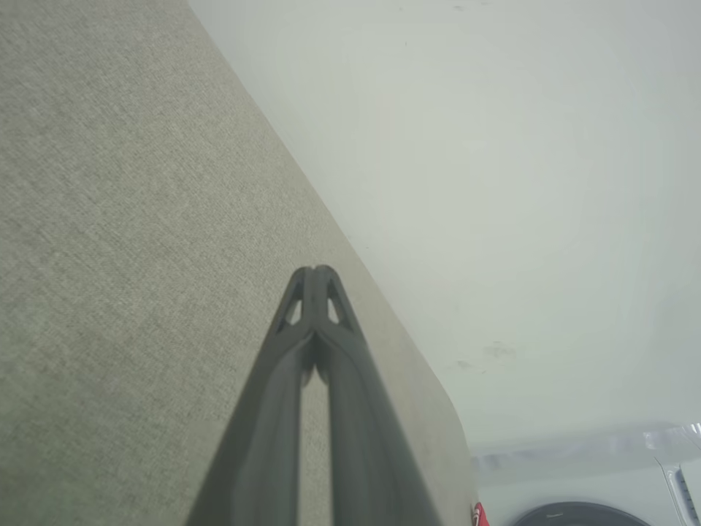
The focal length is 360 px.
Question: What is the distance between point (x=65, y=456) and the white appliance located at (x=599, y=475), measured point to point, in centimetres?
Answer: Roughly 134.0 cm.

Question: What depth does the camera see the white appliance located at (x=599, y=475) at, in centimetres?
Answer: Roughly 104.9 cm.

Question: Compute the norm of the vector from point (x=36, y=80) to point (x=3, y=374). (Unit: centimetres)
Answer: Roughly 13.6 cm.

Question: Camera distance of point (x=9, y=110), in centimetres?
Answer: Roughly 13.9 cm.

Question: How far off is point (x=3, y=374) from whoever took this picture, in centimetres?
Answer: Roughly 11.2 cm.

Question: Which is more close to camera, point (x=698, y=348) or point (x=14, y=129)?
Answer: Point (x=14, y=129).

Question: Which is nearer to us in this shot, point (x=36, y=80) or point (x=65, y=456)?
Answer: Point (x=65, y=456).

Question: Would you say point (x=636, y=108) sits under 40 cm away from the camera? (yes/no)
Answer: No.

